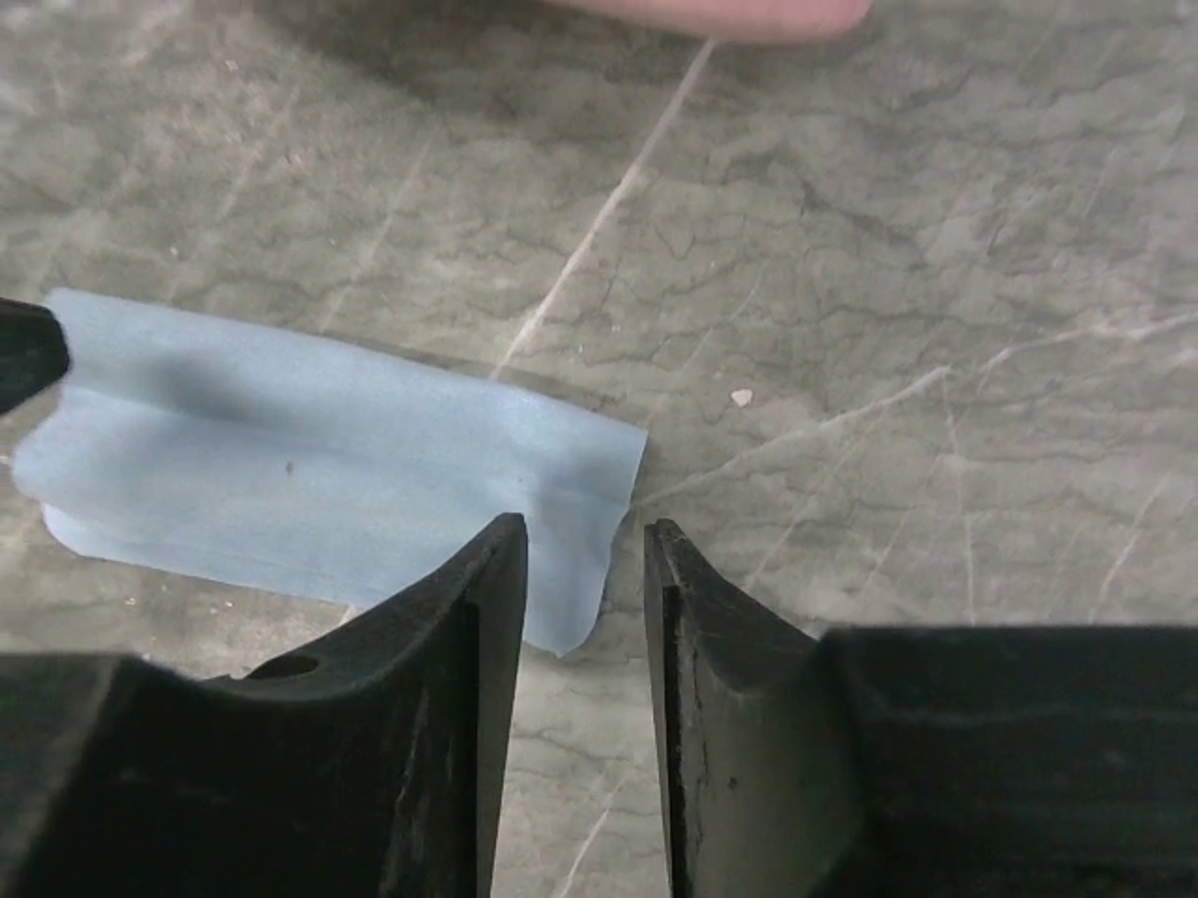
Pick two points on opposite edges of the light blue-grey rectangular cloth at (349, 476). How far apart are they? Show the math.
Real span ≈ 13.5 cm
Opposite edges: (52, 415), (615, 532)
Span in pixels = sqrt((615 - 52)^2 + (532 - 415)^2) = 575 px
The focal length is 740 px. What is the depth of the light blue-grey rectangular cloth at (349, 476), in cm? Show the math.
Depth = focal length * real span / span in pixels = 740 * 13.5 / 575 = 17.4 cm
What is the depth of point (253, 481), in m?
0.171
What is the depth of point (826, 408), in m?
0.167
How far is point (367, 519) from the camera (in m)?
0.170
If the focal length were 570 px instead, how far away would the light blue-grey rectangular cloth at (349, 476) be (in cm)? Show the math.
Depth = focal length * real span / span in pixels = 570 * 13.5 / 575 = 13.4 cm
